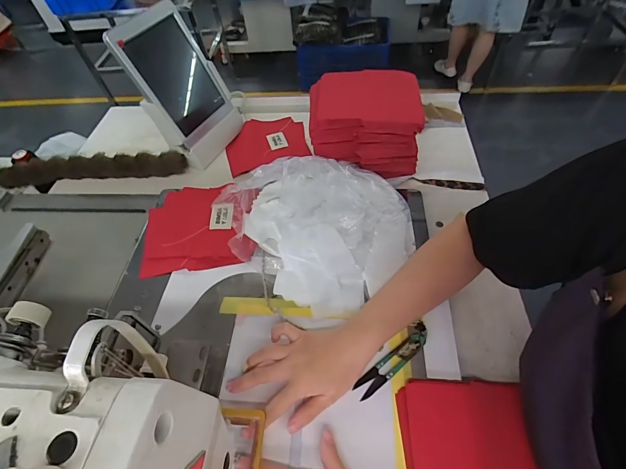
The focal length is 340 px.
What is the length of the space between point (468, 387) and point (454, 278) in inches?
4.79

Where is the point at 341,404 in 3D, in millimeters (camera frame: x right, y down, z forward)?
(32, 191, 385)

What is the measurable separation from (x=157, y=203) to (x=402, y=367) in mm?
462

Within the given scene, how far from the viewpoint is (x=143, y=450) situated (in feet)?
0.51

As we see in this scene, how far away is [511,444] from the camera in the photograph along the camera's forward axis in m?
0.36

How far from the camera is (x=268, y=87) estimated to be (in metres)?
2.50

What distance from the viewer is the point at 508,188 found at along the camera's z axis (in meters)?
2.15

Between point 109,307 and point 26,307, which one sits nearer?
point 26,307

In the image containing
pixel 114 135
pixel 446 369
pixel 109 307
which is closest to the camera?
pixel 446 369

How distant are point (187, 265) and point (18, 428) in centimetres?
36.2

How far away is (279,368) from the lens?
0.38 meters

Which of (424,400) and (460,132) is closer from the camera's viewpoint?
(424,400)

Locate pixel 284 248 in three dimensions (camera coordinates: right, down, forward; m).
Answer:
(-0.042, 0.020, 0.496)

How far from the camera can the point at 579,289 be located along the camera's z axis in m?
0.26

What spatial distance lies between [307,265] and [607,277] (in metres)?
0.32

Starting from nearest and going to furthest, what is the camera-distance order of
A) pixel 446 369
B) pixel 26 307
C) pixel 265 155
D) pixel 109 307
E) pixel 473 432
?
pixel 26 307 → pixel 473 432 → pixel 446 369 → pixel 109 307 → pixel 265 155

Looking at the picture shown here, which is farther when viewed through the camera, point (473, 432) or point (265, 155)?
point (265, 155)

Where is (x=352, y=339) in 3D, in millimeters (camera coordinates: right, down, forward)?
(45, 120, 391)

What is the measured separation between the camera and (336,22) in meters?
2.29

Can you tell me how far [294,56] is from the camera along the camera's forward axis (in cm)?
265.5

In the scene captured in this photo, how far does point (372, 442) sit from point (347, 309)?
153 millimetres

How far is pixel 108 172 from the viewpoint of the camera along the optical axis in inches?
25.38

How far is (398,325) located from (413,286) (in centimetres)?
5.0
